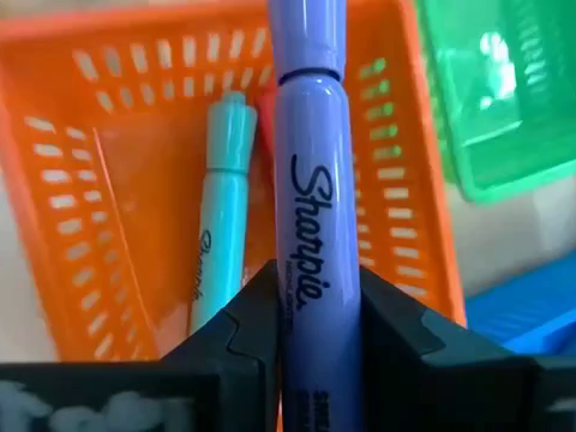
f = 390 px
From the viewpoint of this photo, the teal marker @ (219, 205) is one hundred thirty-four millimetres away.
In camera coordinates, the spot at (190, 274) has a depth of one hundred fifty millimetres.
Straight-line distance, the teal marker @ (219, 205) to the purple marker @ (307, 180): sixty-four millimetres.
